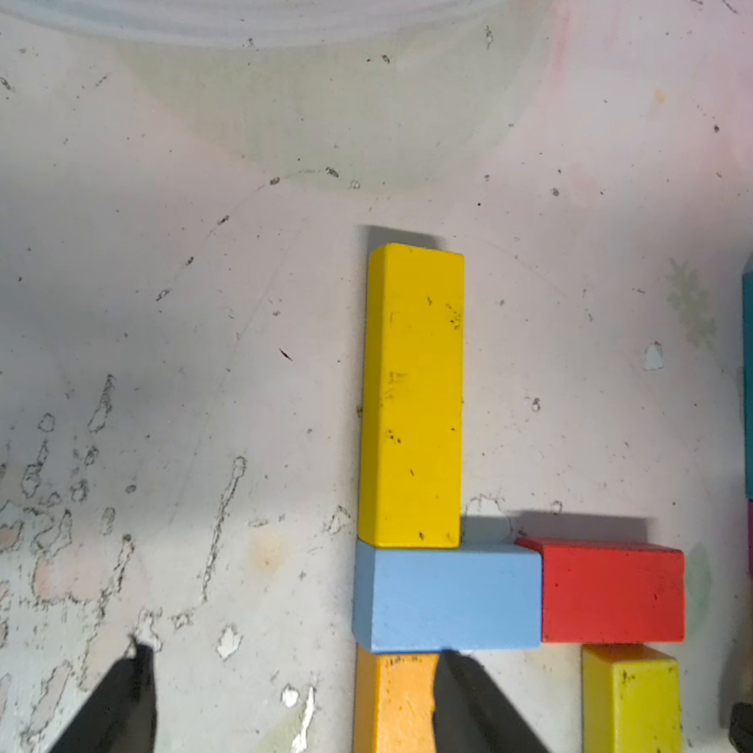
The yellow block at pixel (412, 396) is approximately 0.033 metres in width.
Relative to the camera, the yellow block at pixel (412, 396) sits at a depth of 0.182 metres.
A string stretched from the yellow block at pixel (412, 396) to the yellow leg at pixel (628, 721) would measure 0.127 metres.
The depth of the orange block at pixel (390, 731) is 0.169 metres.
